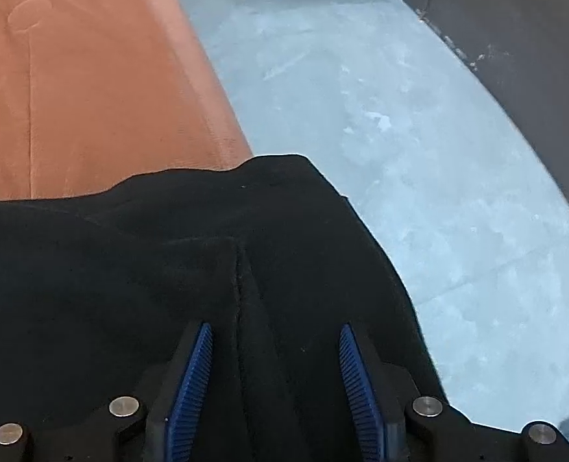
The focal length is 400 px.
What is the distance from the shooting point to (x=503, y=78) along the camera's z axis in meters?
0.923

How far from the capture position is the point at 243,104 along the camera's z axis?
3.011ft

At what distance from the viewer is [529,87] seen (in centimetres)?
85.6

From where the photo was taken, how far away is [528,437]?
0.068m
